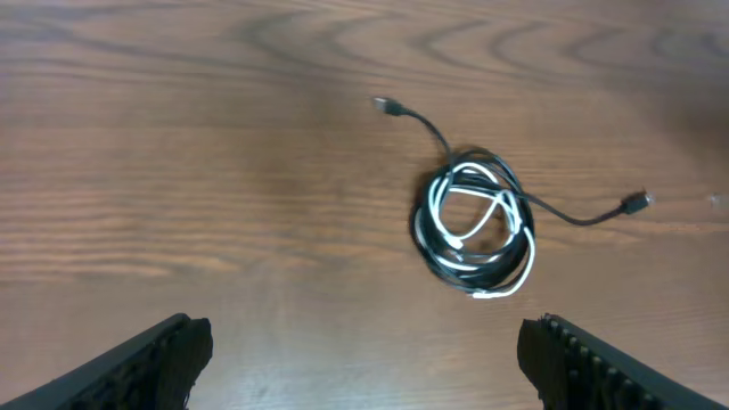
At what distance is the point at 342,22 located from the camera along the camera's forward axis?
423 mm

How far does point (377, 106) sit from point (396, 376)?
0.904 ft

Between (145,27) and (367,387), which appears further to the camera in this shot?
(145,27)

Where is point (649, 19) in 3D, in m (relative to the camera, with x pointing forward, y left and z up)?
(0.507, -0.391, 0.258)

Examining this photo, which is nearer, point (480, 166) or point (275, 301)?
point (275, 301)

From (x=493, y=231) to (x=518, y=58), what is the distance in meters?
0.224

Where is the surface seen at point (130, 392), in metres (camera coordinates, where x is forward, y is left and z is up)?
(0.071, 0.046, -0.036)

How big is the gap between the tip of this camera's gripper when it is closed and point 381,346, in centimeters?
27.2

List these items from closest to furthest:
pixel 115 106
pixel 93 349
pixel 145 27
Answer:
1. pixel 93 349
2. pixel 115 106
3. pixel 145 27

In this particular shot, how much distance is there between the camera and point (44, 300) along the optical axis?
31.1cm

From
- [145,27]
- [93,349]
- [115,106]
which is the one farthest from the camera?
[145,27]

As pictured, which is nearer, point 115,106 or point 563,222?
point 115,106

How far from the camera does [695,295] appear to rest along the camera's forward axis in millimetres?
417

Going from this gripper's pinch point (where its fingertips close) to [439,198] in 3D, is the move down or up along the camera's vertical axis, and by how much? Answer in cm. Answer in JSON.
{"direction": "up", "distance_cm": 4.1}

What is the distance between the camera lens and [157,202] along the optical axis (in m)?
0.345

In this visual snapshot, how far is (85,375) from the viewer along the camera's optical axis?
63mm

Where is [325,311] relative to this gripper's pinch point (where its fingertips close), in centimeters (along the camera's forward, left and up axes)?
(25.2, 3.9, -6.5)

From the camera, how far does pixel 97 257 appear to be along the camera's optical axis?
1.068 feet

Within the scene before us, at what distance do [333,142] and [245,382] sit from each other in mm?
240

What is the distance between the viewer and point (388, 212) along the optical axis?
38.0 cm

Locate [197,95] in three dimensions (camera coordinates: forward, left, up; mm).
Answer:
(375, 173, 113)

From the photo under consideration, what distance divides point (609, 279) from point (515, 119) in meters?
0.207

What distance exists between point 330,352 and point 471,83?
33.2cm

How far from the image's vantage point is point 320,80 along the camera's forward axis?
0.402 m

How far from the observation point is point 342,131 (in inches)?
15.45

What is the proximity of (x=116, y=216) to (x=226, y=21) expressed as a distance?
0.233m

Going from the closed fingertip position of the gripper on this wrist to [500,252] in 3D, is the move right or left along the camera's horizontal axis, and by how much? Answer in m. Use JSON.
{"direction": "right", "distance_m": 0.131}
